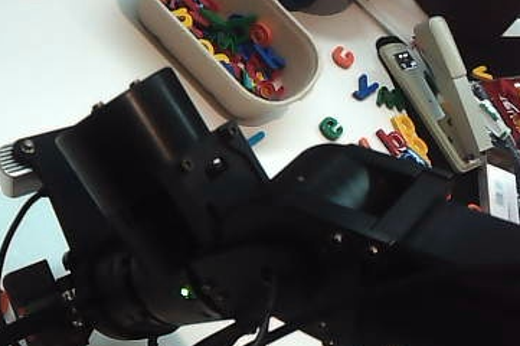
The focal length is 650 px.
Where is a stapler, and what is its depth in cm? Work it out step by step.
Location: (431, 75)
Edges: (415, 44), (471, 169)
Apparent size = √((471 - 415)² + (169 - 44)²) = 137 px
Real size ≈ 14.4 cm
Depth = focal length × real size / apparent size = 650 × 14.4 / 137 = 68.3 cm
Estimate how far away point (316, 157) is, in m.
0.25
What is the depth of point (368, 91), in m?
0.68
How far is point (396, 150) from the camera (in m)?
0.66
